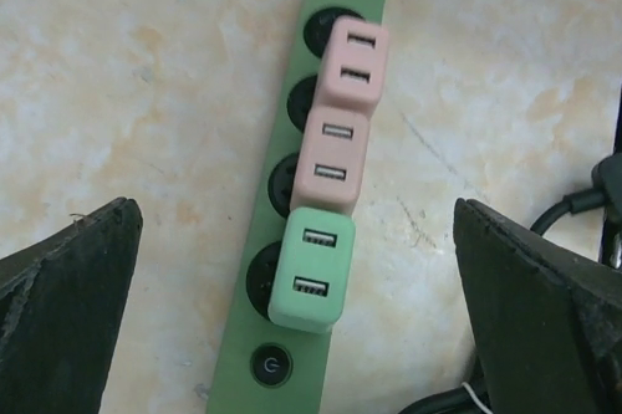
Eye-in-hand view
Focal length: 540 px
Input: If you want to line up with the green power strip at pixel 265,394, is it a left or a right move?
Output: left
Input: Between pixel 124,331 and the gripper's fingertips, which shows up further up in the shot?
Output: the gripper's fingertips
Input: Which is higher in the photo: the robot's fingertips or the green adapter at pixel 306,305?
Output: the robot's fingertips
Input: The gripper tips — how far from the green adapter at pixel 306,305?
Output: 52 millimeters
